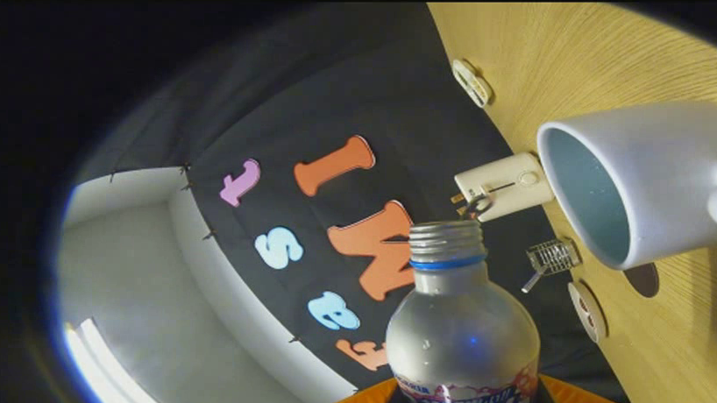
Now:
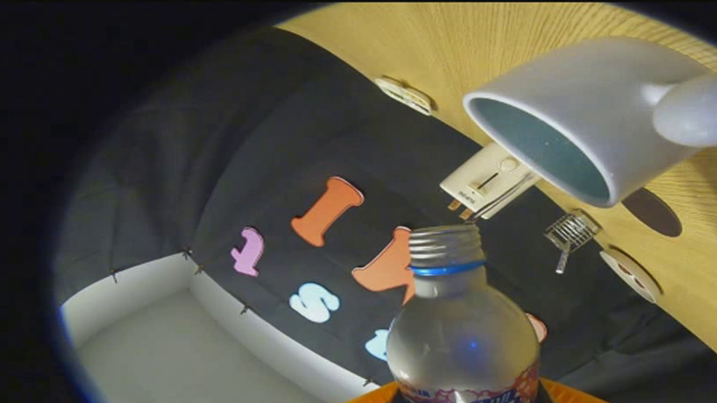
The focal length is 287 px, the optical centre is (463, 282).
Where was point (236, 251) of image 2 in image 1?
[229, 179]
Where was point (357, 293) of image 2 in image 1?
[323, 251]
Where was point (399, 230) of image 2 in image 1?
[392, 204]
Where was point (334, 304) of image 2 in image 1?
[296, 255]
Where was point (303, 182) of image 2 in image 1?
[327, 132]
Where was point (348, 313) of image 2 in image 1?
[306, 267]
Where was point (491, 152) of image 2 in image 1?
[518, 162]
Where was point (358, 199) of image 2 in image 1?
[369, 163]
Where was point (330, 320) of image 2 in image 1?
[285, 269]
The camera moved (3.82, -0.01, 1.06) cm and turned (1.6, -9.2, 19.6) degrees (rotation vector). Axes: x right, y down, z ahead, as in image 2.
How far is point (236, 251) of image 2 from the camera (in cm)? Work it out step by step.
In image 1: (229, 179)
Lens distortion: too large to triangulate
Depth ≈ 91.4 cm
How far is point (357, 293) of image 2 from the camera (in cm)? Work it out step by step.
In image 1: (323, 251)
Lens distortion: too large to triangulate
Depth ≈ 104.5 cm
